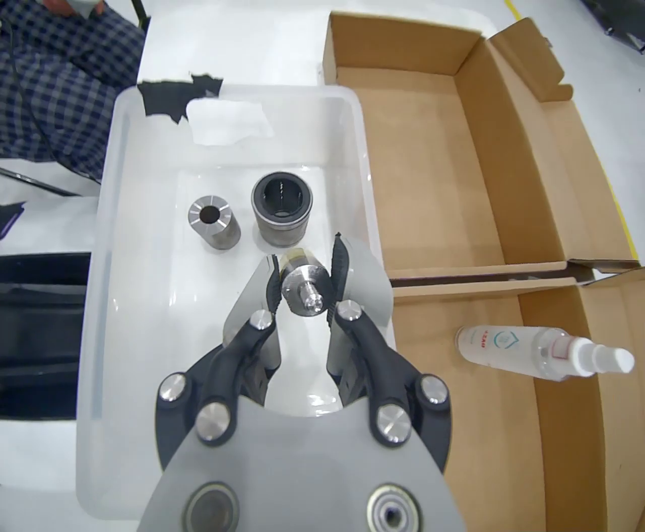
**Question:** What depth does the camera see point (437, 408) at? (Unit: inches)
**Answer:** 2.6 inches

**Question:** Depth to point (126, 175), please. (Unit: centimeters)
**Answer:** 18.5 centimeters

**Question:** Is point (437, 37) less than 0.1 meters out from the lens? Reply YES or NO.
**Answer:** NO

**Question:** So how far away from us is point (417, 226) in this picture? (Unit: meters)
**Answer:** 0.285 meters

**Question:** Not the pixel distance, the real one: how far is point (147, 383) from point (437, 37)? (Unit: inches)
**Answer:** 20.7 inches

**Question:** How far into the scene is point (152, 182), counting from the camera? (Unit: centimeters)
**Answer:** 25.3 centimeters

